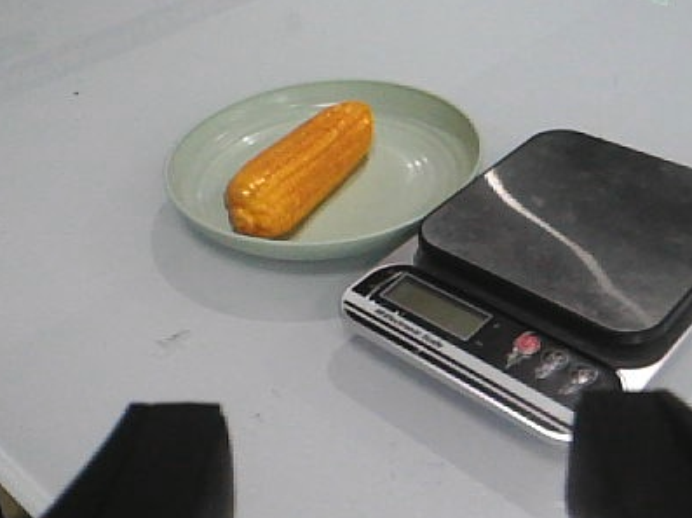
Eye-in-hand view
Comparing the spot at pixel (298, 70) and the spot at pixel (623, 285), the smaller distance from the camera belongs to the spot at pixel (623, 285).
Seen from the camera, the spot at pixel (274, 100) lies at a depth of 23.9 inches.
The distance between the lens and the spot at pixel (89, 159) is 24.2 inches.
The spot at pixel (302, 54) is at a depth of 28.6 inches.
